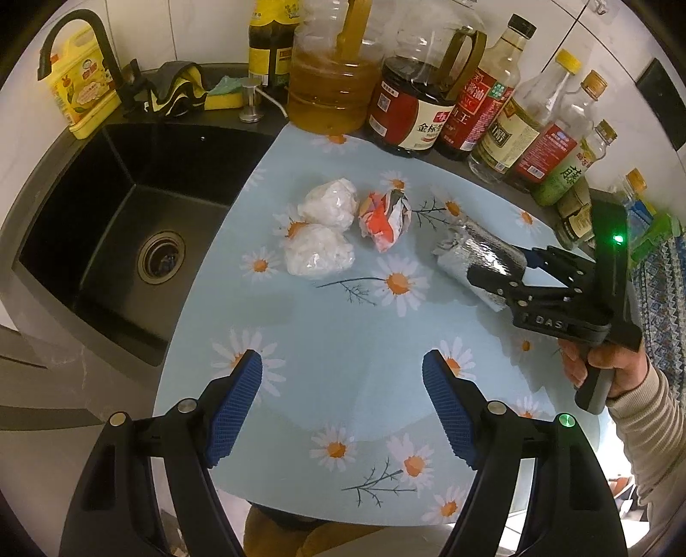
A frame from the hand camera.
What's the distance from my viewpoint to the light-blue daisy mat located at (343, 317)? [millimetres] 233
i need the depth for the silver foil packet located at (476, 248)
[millimetres] 223
Is it more than 100 millimeters from the camera to the crumpled red-and-white wrapper located at (386, 214)? yep
Of the two, the spot at (401, 102) and the spot at (127, 369), which one is farther back? spot at (401, 102)
